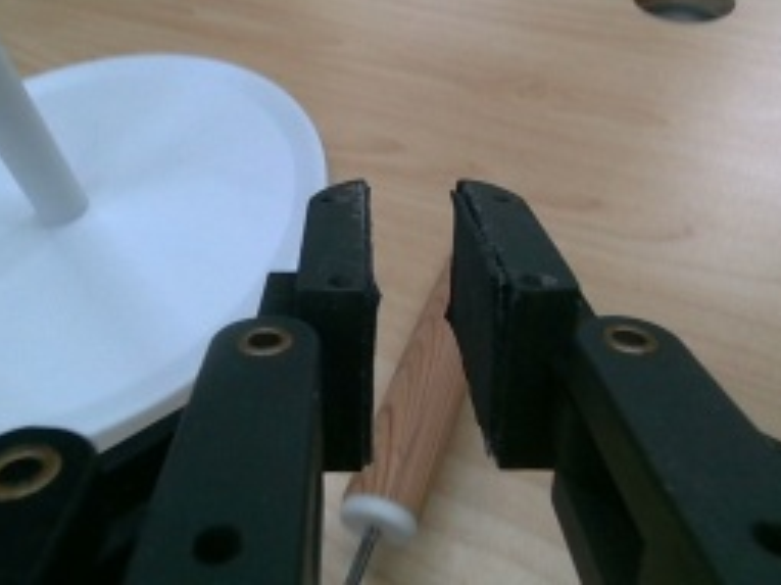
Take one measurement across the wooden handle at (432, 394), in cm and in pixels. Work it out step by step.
Physical span ≈ 1.8 cm
Endpoints: (394, 379), (456, 404)
Span in the image = √((456 − 394)² + (404 − 379)²) = 67 px
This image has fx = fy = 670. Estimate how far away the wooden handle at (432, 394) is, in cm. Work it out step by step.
Depth = focal length × physical span ÷ span in the image = 670 × 1.8 ÷ 67 = 18.0 cm
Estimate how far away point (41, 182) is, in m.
0.241
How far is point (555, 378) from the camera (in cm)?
7.9
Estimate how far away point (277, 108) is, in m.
0.290
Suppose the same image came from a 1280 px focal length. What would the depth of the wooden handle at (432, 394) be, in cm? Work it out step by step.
Depth = focal length × physical span ÷ span in the image = 1280 × 1.8 ÷ 67 = 34.4 cm
